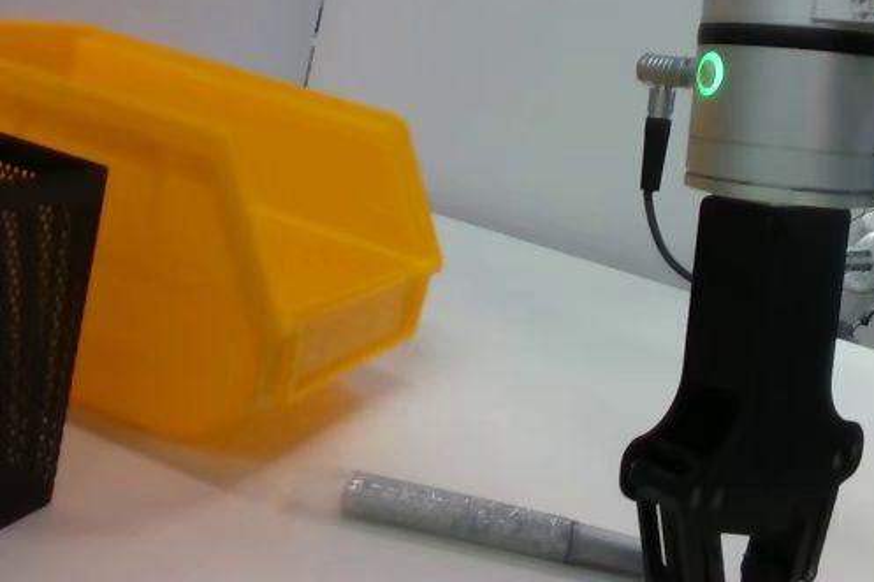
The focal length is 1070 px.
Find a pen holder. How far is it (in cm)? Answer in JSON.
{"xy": [53, 190], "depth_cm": 30.1}
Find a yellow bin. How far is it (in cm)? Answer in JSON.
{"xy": [208, 229], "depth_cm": 37.2}
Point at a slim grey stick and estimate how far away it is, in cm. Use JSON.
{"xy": [373, 498], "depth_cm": 37.1}
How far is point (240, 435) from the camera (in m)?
0.42
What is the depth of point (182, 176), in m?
0.37
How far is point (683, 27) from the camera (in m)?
0.84
